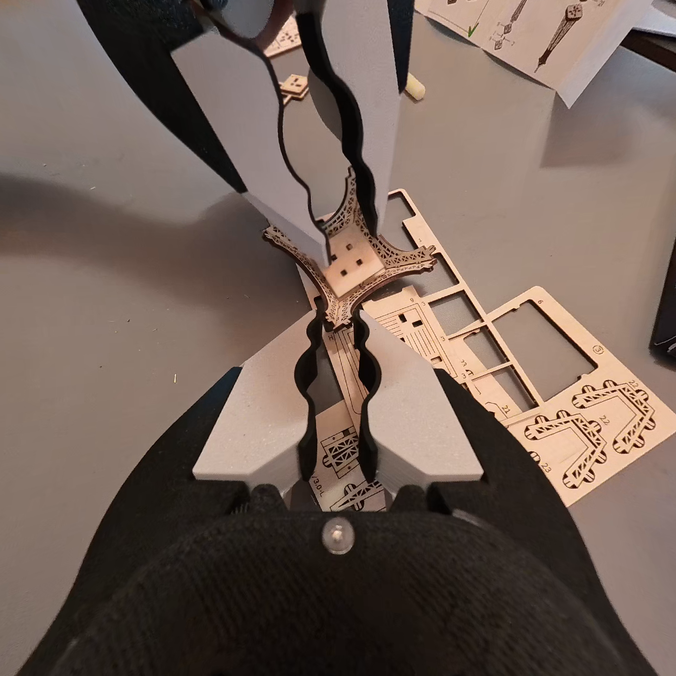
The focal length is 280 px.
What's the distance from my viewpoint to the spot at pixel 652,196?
Depth: 18.1 centimetres.
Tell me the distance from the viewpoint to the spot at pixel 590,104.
21.7 centimetres or so.
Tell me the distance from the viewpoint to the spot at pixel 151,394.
It's roughly 16.8 centimetres from the lens.
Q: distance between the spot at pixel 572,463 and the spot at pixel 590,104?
Close to 26.7 centimetres.
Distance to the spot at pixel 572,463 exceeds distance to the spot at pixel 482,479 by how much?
Just about 6.8 centimetres.
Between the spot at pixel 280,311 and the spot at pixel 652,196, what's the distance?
Somewhere around 24.8 centimetres.
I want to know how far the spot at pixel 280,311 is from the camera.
Looks like 18.0 centimetres.
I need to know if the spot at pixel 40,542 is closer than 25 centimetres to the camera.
Yes.
